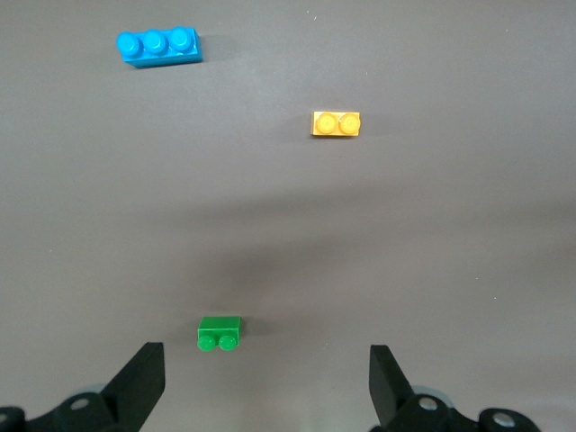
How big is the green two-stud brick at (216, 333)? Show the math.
True span ≈ 6.7 cm
Edges: (197, 333), (240, 333)
Span in pixels = 240 - 197 = 43 px
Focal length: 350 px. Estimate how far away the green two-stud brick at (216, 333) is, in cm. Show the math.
Distance from the camera = focal length · true span / span in pixels = 350 · 6.7 / 43 = 54.5 cm
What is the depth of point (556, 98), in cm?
51.9
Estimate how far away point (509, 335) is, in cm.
61.8
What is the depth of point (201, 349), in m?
0.582
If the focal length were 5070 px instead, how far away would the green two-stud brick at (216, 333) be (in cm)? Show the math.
Distance from the camera = focal length · true span / span in pixels = 5070 · 6.7 / 43 = 790.0 cm
